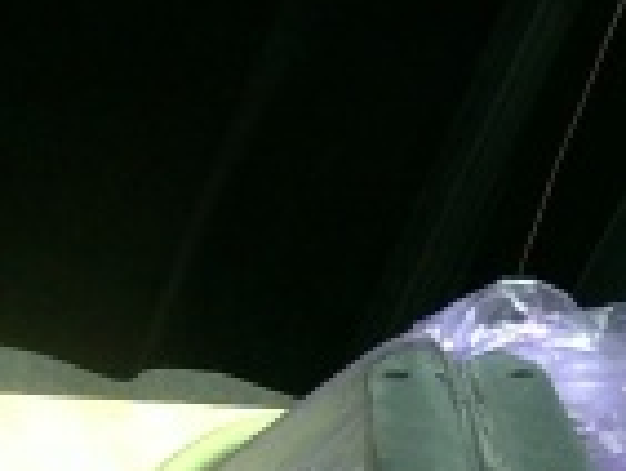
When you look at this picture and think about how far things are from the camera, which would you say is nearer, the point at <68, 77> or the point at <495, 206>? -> The point at <68, 77>
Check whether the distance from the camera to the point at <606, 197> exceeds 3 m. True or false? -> False
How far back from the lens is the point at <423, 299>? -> 1.54 m
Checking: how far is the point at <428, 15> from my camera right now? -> 1.42 m
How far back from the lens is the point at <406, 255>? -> 1.54 m
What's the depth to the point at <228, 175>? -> 1.43 m
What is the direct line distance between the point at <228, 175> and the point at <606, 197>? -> 0.57 m
